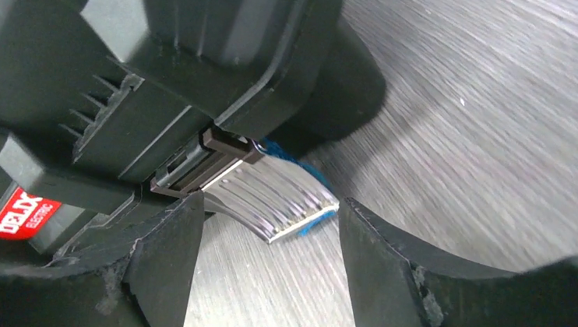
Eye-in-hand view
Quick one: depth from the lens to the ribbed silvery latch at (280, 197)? around 20.0 cm
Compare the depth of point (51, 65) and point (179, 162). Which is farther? point (179, 162)
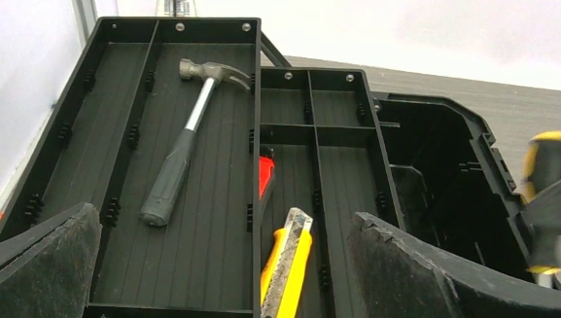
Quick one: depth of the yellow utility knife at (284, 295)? around 28.2 cm
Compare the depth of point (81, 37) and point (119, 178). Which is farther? point (81, 37)
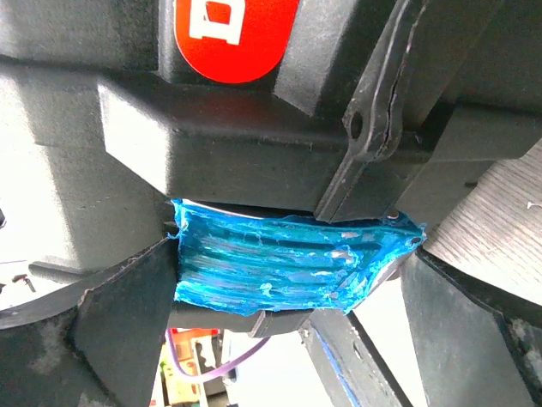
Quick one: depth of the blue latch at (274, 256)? around 12.6 cm
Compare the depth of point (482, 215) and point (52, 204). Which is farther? point (482, 215)
